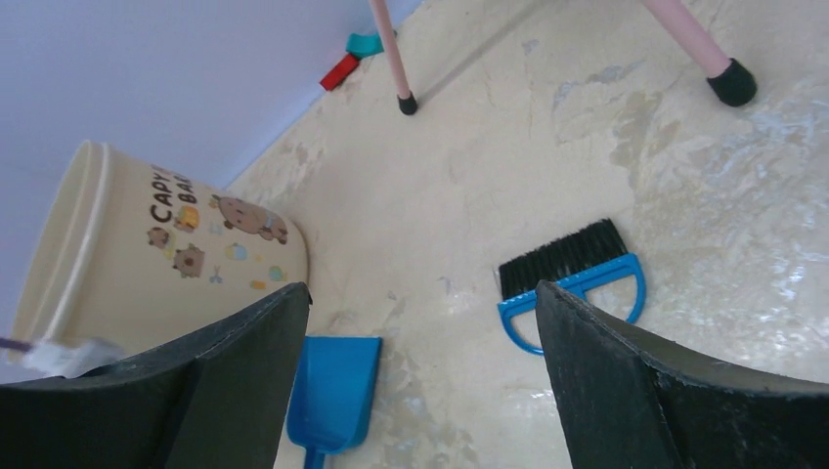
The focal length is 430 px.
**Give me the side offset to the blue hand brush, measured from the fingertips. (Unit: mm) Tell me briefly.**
About 117 mm to the right, I think.

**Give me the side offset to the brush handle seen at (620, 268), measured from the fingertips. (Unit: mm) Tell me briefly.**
About 133 mm to the right, I think.

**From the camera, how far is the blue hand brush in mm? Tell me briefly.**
299 mm, roughly.

